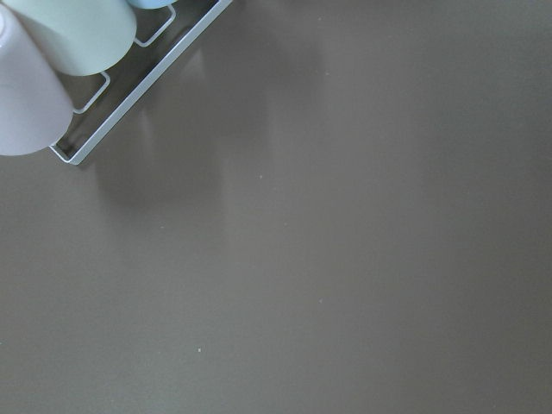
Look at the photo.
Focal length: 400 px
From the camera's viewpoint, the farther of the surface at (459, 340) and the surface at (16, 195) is the surface at (16, 195).
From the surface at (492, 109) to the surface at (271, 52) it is 20.7cm.
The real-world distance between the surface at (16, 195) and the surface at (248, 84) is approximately 25.7cm.
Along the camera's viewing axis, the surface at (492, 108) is 35.5cm out.
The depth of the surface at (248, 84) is 38.1cm.
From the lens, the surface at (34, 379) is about 38.6cm away.
